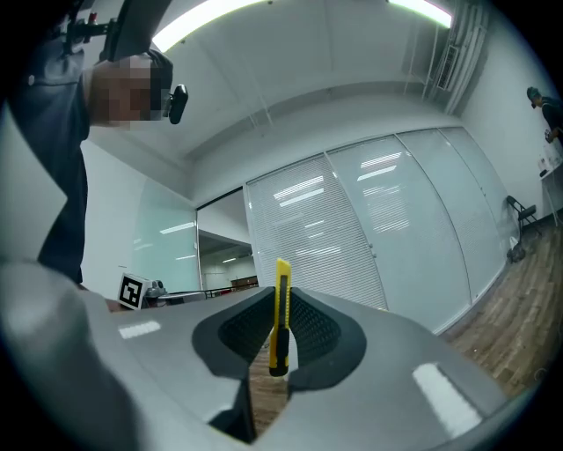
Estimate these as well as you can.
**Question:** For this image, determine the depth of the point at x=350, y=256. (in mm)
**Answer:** 1175 millimetres

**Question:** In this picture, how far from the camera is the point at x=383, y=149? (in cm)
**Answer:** 134.5 centimetres

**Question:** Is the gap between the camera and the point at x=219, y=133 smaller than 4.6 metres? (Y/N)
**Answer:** Y

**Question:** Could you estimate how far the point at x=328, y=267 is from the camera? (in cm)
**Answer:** 121.2 centimetres

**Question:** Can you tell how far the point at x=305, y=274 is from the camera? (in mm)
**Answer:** 1256 millimetres

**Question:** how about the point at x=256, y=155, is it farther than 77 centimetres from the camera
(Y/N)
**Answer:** Y

